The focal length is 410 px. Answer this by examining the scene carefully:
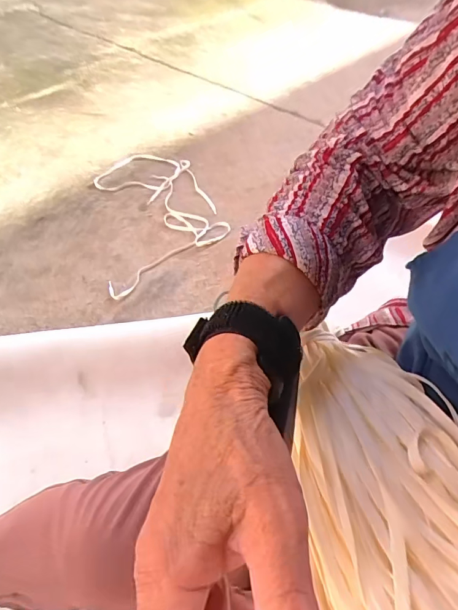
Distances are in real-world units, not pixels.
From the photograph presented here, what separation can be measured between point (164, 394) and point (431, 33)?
0.625 m

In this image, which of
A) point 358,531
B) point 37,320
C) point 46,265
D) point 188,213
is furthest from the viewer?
point 188,213

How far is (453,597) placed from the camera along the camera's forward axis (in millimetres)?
226

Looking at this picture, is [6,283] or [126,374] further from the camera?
[6,283]

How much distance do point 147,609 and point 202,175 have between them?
1.220m

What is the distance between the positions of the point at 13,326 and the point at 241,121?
41.05 inches

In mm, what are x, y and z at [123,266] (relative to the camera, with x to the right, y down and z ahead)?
(-251, -91, 973)

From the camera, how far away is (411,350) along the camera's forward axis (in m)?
0.317

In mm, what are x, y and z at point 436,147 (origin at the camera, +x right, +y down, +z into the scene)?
(120, -91, 237)

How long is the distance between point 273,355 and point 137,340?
0.587 m

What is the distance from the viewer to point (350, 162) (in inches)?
9.93

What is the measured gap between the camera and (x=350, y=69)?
171.0cm

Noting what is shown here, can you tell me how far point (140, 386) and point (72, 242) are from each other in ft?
1.689

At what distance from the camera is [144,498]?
0.287m

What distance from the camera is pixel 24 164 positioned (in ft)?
4.448

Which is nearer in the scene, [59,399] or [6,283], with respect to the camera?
[59,399]

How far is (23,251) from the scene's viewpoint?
1.026 m

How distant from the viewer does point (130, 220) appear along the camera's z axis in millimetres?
1097

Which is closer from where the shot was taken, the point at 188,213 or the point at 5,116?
the point at 188,213

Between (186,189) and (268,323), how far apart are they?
41.31 inches

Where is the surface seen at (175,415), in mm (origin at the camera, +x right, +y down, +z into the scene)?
(-92, 190, 707)

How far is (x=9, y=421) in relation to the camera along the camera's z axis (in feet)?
2.284

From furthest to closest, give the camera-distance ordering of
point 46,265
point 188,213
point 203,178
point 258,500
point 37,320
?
point 203,178, point 188,213, point 46,265, point 37,320, point 258,500
